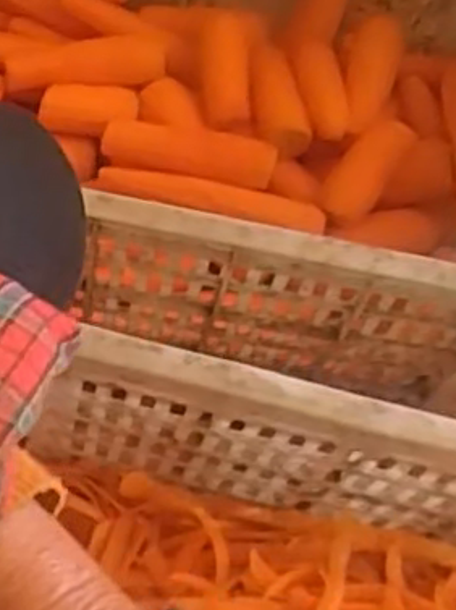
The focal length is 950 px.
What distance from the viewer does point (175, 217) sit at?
1.631 ft

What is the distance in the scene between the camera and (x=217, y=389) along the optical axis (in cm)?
46.8

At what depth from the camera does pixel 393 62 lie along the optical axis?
773 mm

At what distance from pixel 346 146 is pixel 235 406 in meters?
0.308

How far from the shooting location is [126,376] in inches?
18.64

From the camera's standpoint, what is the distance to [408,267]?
0.511 meters

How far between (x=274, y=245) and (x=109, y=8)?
0.350 meters

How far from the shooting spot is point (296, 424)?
1.596 ft

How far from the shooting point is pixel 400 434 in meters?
0.477

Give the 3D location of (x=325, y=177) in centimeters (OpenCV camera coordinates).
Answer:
(7.6, -10.0, 74.5)

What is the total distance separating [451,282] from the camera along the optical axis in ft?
1.686

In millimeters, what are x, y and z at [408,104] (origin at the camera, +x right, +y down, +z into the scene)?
(145, -162, 764)

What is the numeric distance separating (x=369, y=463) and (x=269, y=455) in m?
0.054

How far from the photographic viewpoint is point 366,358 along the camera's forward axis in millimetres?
623

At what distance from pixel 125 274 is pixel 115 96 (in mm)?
218

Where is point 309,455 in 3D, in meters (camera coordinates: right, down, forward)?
(0.042, 0.077, 0.528)
